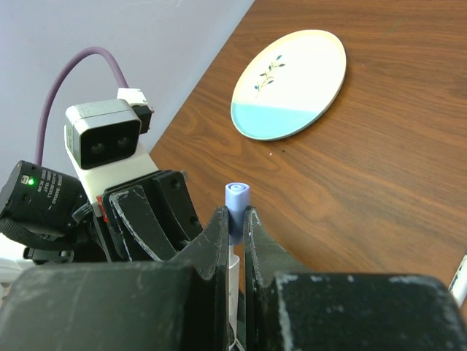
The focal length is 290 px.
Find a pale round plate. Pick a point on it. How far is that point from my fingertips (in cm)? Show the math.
Where the fingertips would meet: at (236, 214), depth ≈ 14.9 cm
Pale round plate: at (290, 83), depth ≈ 46.4 cm
Forward = object depth - fingertip depth = 46.4 - 14.9 = 31.5 cm
Right of the fingertips ≈ 8.5 cm
Down from the fingertips ≈ -17.4 cm
Total distance = √(forward² + right² + down²) = √(31.5² + 8.5² + (-17.4)²) = 37.0 cm
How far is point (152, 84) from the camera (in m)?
0.635
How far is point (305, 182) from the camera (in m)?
0.388
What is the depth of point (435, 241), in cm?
27.6
